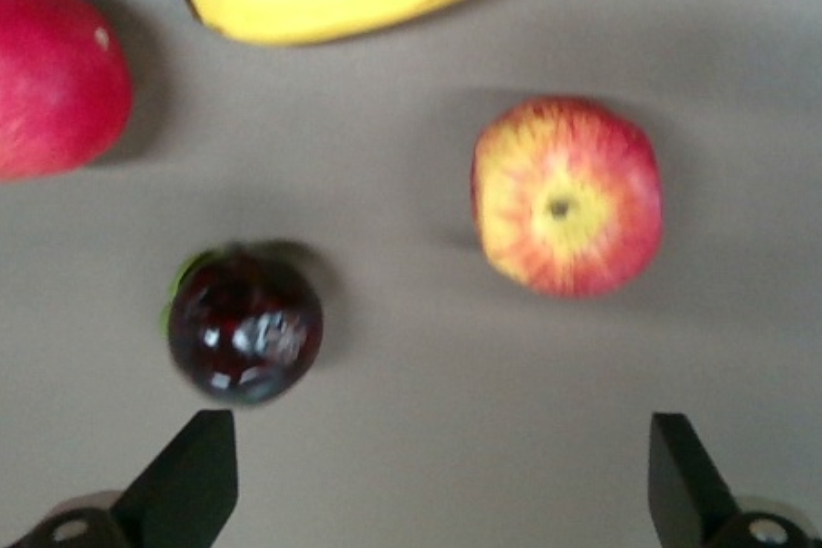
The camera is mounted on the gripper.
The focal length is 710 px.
**In relation to the maroon fruit at (245, 314), is the apple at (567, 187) right or left in the image?**
right

**To narrow the gap to the apple, which vertical direction should the gripper move in the picture?**
up

